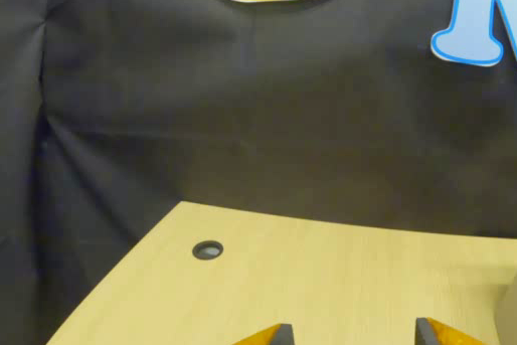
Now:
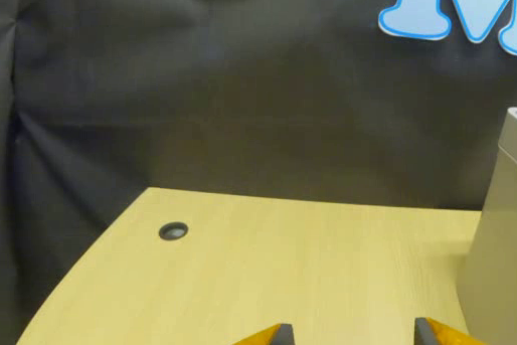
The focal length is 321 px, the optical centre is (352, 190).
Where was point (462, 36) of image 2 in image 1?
[513, 63]
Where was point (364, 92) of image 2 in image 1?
[413, 116]
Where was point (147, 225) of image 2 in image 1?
[180, 242]
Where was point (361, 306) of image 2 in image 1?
[401, 336]
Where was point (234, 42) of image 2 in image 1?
[279, 58]
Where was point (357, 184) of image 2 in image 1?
[399, 209]
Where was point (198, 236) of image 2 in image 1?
[234, 256]
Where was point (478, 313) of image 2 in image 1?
out of view
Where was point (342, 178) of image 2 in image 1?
[384, 202]
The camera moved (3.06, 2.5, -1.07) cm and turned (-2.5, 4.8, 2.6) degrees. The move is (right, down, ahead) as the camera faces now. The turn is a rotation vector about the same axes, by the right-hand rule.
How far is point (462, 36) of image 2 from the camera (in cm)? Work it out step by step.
In image 1: (513, 63)
Lens distortion: too large to triangulate
Depth ~ 47.4 cm
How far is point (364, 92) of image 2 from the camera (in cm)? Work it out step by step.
In image 1: (413, 116)
Lens distortion: too large to triangulate
Depth ~ 53.3 cm
